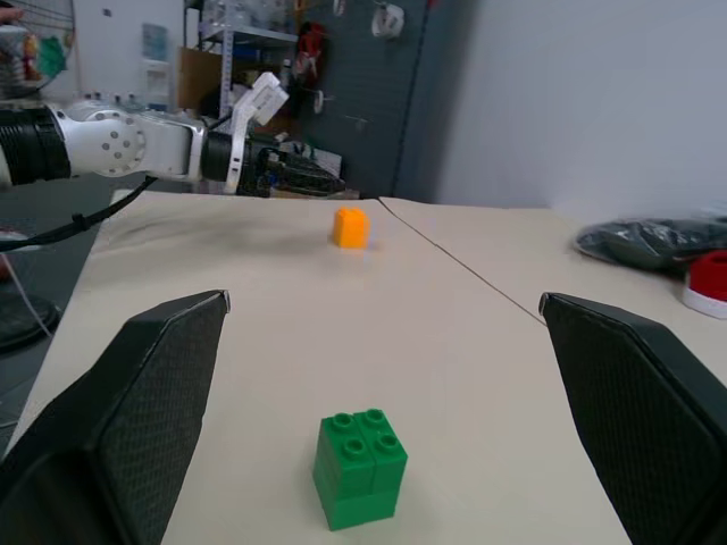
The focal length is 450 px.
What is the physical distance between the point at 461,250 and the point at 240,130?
304 millimetres

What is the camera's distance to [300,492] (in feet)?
0.681

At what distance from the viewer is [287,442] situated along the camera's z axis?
234 millimetres

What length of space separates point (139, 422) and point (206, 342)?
2.7cm

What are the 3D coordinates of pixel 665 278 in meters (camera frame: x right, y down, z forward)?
(0.415, 0.012, 0.596)

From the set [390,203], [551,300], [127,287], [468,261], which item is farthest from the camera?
[390,203]

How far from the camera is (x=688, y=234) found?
0.576 meters

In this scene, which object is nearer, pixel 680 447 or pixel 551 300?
pixel 680 447

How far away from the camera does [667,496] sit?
6.2 cm

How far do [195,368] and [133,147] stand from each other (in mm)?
345

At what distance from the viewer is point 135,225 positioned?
1.577ft

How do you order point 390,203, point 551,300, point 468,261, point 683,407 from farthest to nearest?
point 390,203 → point 468,261 → point 551,300 → point 683,407

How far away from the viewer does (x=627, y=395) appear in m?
0.071

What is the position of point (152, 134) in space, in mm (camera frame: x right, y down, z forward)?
(-171, -114, 374)

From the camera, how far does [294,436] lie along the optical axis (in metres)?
0.238

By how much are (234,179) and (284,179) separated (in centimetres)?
4.6

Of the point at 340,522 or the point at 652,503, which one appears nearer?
the point at 652,503

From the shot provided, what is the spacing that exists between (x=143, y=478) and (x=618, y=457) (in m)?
0.074

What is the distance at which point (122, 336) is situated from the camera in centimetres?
7.0

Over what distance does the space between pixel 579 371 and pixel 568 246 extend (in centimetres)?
64.1

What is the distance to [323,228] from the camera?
563 mm

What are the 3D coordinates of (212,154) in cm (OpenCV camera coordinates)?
(-12.9, -10.3, 40.2)

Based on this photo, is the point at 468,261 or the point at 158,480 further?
the point at 468,261
